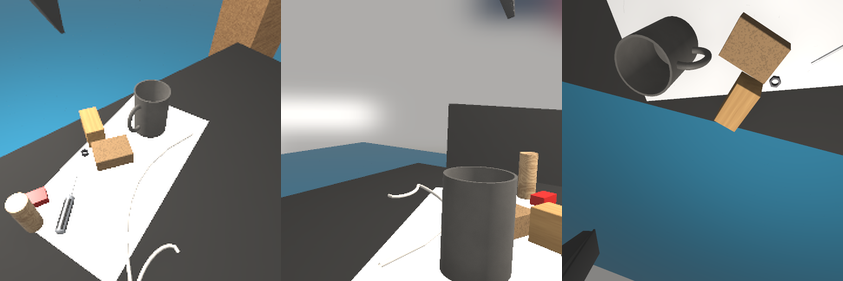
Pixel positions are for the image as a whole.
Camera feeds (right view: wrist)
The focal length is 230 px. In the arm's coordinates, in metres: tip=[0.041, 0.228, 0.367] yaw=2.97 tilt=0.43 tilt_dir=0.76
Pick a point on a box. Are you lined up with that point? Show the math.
Box: pixel (754, 48)
Going straight down, the gripper lands at: (772, 29)
Gap right in the picture: about -0.019 m
Gap up in the picture: about -0.020 m
Picture right, in the arm's axes = (cos(yaw), sin(yaw)) = (cos(2.97), sin(2.97)) = (-0.985, 0.171)
Picture up, in the arm's axes = (-sin(yaw), cos(yaw)) = (-0.171, -0.985)
Move = gap right * picture right + gap up * picture up = -0.019 * (-0.985, 0.171) + (-0.020) * (-0.171, -0.985) = (0.022, 0.016) m
Goal = tip + move = (0.041, 0.228) + (0.022, 0.016) = (0.063, 0.244) m
Distance to move = sqrt(0.022^2 + 0.016^2) = 0.027 m
Lined up (within 0.02 m)? 0.027 >= 0.02, so no
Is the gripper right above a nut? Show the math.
Nut: pixel (776, 78)
Going straight down, the gripper lands at: (772, 29)
Gap right in the picture: about 0.019 m
Gap up in the picture: about -0.070 m
Picture right, in the arm's axes = (cos(yaw), sin(yaw)) = (cos(2.97), sin(2.97)) = (-0.985, 0.171)
Picture up, in the arm's axes = (-sin(yaw), cos(yaw)) = (-0.171, -0.985)
Move = gap right * picture right + gap up * picture up = 0.019 * (-0.985, 0.171) + (-0.070) * (-0.171, -0.985) = (-0.007, 0.072) m
Goal = tip + move = (0.041, 0.228) + (-0.007, 0.072) = (0.034, 0.300) m
Distance to move = sqrt((-0.007)^2 + 0.072^2) = 0.072 m
Lined up (within 0.02 m)? 0.072 >= 0.02, so no
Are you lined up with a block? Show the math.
Block: pixel (739, 101)
Going straight down, the gripper lands at: (772, 29)
Gap right in the picture: about -0.031 m
Gap up in the picture: about -0.096 m
Picture right, in the arm's axes = (cos(yaw), sin(yaw)) = (cos(2.97), sin(2.97)) = (-0.985, 0.171)
Picture up, in the arm's axes = (-sin(yaw), cos(yaw)) = (-0.171, -0.985)
Move = gap right * picture right + gap up * picture up = -0.031 * (-0.985, 0.171) + (-0.096) * (-0.171, -0.985) = (0.047, 0.089) m
Goal = tip + move = (0.041, 0.228) + (0.047, 0.089) = (0.088, 0.317) m
Distance to move = sqrt(0.047^2 + 0.089^2) = 0.101 m
Lined up (within 0.02 m)? 0.101 >= 0.02, so no
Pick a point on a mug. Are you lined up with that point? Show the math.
Mug: pixel (650, 61)
Going straight down, the gripper lands at: (772, 29)
Gap right in the picture: about -0.186 m
Gap up in the picture: about -0.052 m
Picture right, in the arm's axes = (cos(yaw), sin(yaw)) = (cos(2.97), sin(2.97)) = (-0.985, 0.171)
Picture up, in the arm's axes = (-sin(yaw), cos(yaw)) = (-0.171, -0.985)
Move = gap right * picture right + gap up * picture up = -0.186 * (-0.985, 0.171) + (-0.052) * (-0.171, -0.985) = (0.192, 0.019) m
Goal = tip + move = (0.041, 0.228) + (0.192, 0.019) = (0.233, 0.247) m
Distance to move = sqrt(0.192^2 + 0.019^2) = 0.193 m
Lined up (within 0.02 m)? 0.193 >= 0.02, so no
